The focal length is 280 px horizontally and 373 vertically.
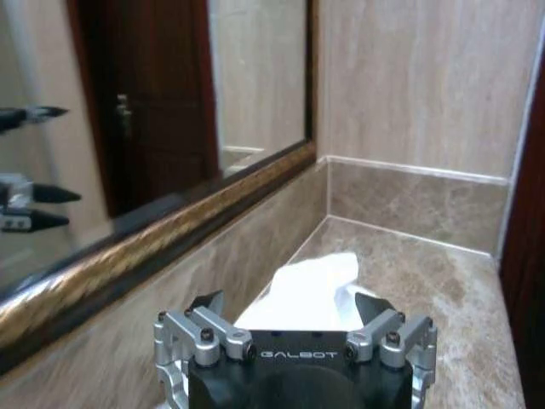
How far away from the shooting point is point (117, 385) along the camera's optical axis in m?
0.257

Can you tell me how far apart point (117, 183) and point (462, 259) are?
124.4 centimetres

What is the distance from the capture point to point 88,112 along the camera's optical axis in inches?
42.79

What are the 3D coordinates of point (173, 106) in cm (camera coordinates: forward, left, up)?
(102.5, 38.4, 28.0)

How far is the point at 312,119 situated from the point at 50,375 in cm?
49.6

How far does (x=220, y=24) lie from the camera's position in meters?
0.750

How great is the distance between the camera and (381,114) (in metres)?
0.611

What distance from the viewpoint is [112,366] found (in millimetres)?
251

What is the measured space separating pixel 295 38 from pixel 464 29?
34.0 centimetres

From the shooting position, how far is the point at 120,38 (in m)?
1.085

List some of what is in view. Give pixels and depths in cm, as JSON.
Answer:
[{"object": "towel", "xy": [307, 292], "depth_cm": 31.0}]

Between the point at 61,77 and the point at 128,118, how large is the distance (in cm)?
30.2

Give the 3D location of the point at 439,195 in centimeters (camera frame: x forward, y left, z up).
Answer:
(57.8, -33.8, 1.8)

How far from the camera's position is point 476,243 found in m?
0.564

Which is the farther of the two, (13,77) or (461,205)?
(13,77)

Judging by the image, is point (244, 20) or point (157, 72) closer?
point (244, 20)

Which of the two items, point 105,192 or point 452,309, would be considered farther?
point 105,192

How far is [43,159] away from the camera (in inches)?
54.26
